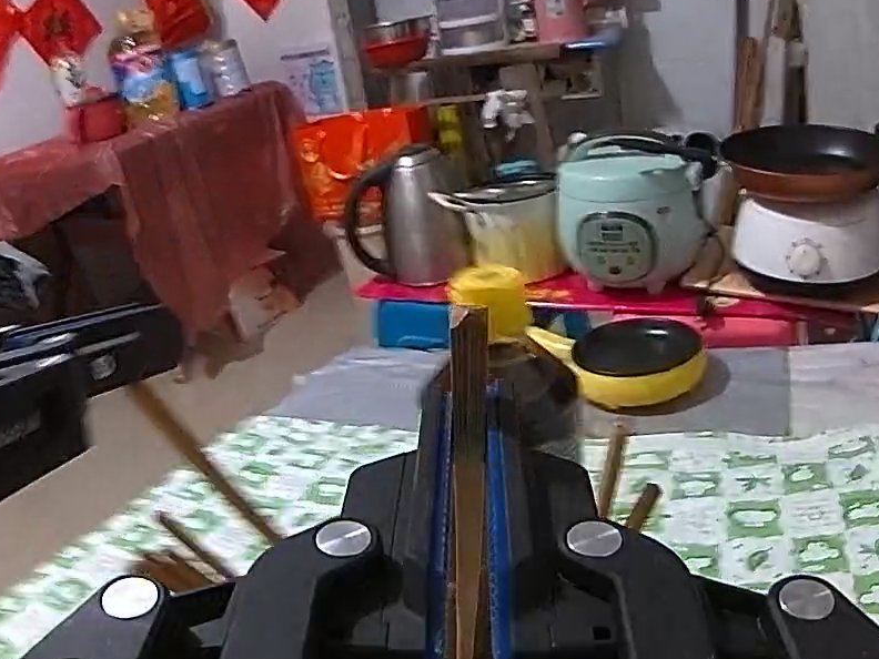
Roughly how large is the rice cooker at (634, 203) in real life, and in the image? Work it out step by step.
True span ~ 22.0 cm
Endpoints: (627, 287), (640, 134)
Apparent span = sqrt((640 - 627)**2 + (287 - 134)**2) = 154 px
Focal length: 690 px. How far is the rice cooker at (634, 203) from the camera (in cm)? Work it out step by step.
Depth = focal length * true span / apparent span = 690 * 22.0 / 154 = 98.6 cm
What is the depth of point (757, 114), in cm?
220.1
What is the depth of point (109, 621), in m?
0.061
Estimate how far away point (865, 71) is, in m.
1.917
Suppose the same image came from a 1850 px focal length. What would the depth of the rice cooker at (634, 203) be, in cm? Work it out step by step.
Depth = focal length * true span / apparent span = 1850 * 22.0 / 154 = 264.3 cm
